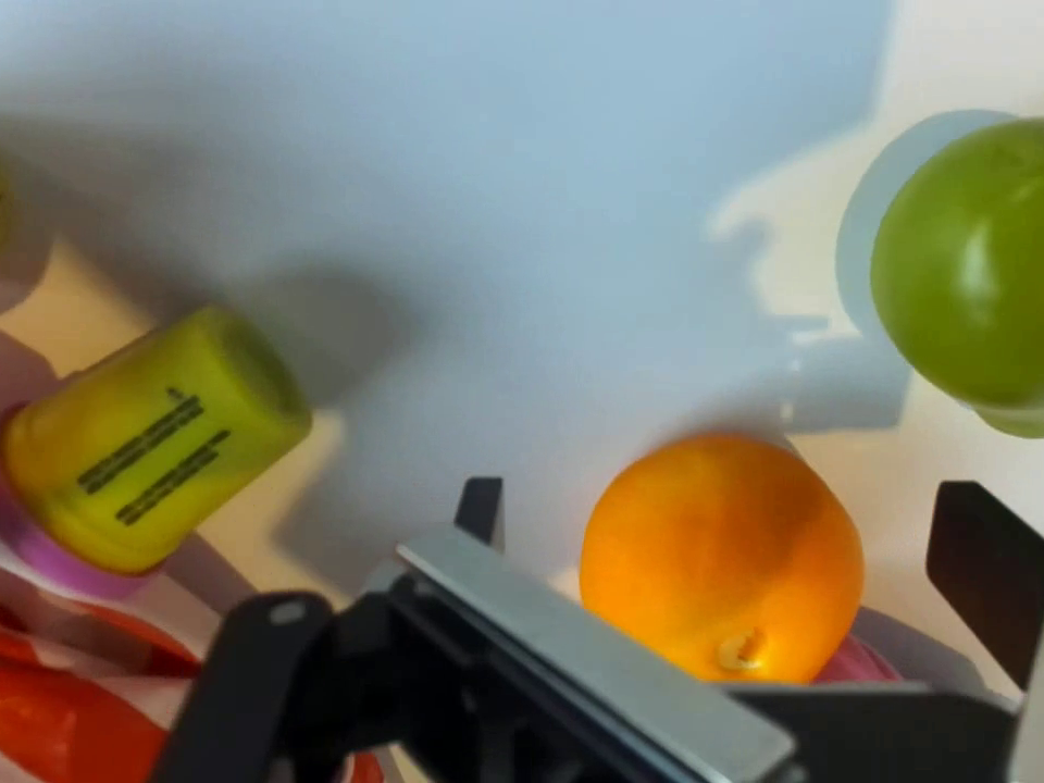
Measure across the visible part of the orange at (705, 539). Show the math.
True span ≈ 7.3 cm
Opposite edges: (613, 482), (850, 630)
Span in the image = √((850 - 613)² + (630 - 482)²) = 279 px
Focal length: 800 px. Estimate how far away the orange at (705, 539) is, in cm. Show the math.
Distance from the camera = focal length · true span / span in the image = 800 · 7.3 / 279 = 20.9 cm
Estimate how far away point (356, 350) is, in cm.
20.9
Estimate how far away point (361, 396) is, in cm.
21.6
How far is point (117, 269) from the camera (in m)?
0.190
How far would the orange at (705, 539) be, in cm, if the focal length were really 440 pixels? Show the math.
Distance from the camera = focal length · true span / span in the image = 440 · 7.3 / 279 = 11.5 cm
